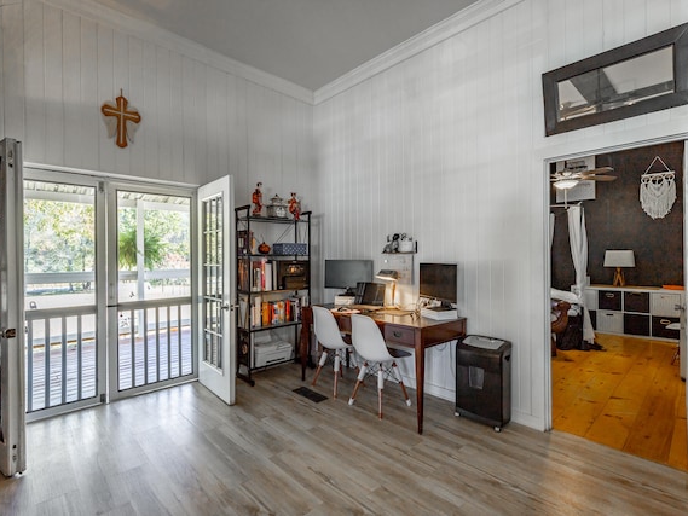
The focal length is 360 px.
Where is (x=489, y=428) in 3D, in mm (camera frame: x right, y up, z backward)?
(1132, -1328, -2764)

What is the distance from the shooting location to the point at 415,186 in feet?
11.8

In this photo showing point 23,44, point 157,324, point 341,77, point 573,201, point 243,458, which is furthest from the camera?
point 573,201

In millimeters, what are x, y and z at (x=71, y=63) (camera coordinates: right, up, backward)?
(-2280, 1634, -3061)

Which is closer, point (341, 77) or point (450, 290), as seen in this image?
point (450, 290)

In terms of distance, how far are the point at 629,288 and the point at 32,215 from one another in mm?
7647

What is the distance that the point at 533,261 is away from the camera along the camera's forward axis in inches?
108

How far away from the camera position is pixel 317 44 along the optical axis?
3.68 metres

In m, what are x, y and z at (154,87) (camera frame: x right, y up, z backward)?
(-1.82, 1.64, -3.49)

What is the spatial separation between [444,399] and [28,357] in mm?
3621

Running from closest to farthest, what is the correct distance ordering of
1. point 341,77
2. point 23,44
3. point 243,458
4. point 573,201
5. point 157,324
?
point 243,458
point 23,44
point 157,324
point 341,77
point 573,201

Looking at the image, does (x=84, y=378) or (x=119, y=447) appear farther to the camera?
(x=84, y=378)

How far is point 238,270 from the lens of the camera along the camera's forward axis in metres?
4.09

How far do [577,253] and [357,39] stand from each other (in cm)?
459

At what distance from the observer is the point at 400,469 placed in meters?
2.27

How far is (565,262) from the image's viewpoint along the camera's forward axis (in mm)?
6271

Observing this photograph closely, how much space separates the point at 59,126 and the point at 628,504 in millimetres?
4704

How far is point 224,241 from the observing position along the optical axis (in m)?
3.37

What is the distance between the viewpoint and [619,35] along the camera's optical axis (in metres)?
2.34

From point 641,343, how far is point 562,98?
15.1 feet

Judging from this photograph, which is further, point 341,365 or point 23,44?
point 341,365

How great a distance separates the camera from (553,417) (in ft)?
9.60

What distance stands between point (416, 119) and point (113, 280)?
3300mm
